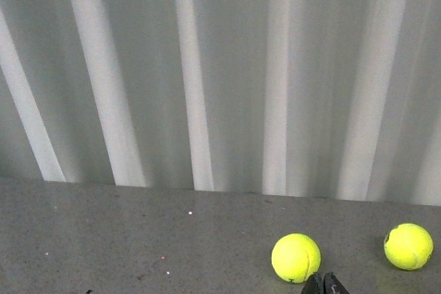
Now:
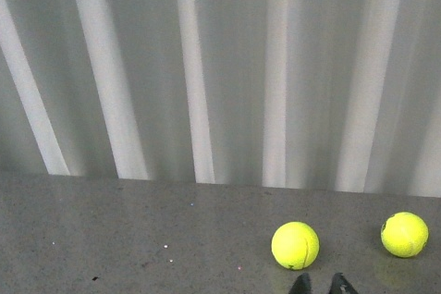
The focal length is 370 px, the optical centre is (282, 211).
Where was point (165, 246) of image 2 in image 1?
[162, 257]
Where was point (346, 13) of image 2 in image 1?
[349, 18]
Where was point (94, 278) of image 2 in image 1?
[88, 292]
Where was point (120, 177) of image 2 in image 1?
[117, 183]
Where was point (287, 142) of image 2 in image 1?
[287, 149]
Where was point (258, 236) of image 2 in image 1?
[258, 246]
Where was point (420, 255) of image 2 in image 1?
[424, 268]
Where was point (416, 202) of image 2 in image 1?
[420, 210]
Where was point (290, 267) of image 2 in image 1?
[291, 281]
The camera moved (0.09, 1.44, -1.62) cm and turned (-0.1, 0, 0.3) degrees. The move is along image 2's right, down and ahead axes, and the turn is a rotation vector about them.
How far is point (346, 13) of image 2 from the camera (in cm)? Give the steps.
In image 1: (349, 18)
Lens distortion: small
Without the rotation = (349, 18) rotated by (0.1, 0, -0.3) degrees = (348, 17)
Shift in y = 17 - 13 = 4 px, too small to triangulate
Depth by eye ~ 59.3 cm
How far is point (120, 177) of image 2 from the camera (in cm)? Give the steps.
In image 1: (117, 183)
Lens distortion: small
Without the rotation = (117, 183) rotated by (0.1, 0, -0.3) degrees = (117, 183)
Shift in y = 183 - 177 = 6 px, too small to triangulate
Depth by eye ~ 76.4 cm
